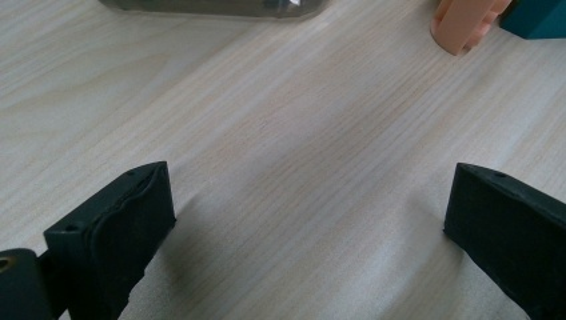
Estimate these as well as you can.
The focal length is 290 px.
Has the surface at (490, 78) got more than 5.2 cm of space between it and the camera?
Yes.
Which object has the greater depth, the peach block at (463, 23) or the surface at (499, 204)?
The peach block at (463, 23) is farther.
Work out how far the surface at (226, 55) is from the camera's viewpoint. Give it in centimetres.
The surface at (226, 55) sits about 13.3 cm away.
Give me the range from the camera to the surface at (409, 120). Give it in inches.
Close to 4.6 in.
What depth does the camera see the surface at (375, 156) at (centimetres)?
It's roughly 11.1 cm from the lens.
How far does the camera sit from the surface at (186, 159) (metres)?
About 0.111 m.
